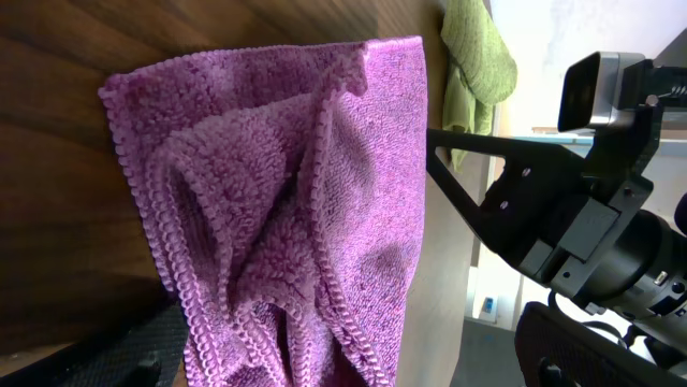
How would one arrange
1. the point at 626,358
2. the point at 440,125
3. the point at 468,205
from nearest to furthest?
the point at 626,358 < the point at 468,205 < the point at 440,125

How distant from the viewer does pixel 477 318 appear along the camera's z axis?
3.642 metres

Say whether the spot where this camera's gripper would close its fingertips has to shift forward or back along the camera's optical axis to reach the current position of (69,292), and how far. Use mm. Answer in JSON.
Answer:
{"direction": "back", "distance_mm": 22}

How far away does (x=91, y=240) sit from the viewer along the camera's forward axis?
0.076 metres

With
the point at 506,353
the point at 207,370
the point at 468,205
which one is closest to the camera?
the point at 207,370

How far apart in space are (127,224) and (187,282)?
21 mm

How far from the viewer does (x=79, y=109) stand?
0.234 ft

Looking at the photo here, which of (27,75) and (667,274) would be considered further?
(667,274)

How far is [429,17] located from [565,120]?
146 mm

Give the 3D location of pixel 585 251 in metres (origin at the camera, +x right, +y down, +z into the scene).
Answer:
(0.112, 0.026, 0.162)

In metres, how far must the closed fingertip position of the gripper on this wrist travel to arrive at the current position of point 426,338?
0.417

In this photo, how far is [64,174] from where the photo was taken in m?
0.070

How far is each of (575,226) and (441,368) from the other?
1.876 feet

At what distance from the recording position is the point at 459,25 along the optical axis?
0.322 meters

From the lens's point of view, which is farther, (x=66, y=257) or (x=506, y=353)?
(x=506, y=353)

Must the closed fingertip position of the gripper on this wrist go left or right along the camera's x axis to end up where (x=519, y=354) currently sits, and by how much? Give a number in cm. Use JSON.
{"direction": "right", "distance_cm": 4.8}

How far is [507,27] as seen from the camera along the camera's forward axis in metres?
0.768

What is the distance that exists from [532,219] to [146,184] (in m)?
0.178

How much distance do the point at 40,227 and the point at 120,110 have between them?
2.8cm

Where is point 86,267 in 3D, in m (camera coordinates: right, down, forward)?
(-0.057, 0.016, 0.076)

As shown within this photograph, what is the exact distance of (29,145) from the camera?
0.213 ft

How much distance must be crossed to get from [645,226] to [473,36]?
0.233 meters

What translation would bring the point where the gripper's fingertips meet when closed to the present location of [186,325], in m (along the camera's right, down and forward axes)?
(-0.044, 0.003, 0.003)

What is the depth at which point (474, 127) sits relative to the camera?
0.472m

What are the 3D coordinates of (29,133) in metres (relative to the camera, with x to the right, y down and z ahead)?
(-0.059, -0.011, 0.065)

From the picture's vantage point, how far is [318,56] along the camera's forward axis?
124 millimetres

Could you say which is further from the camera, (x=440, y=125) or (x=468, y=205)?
(x=440, y=125)
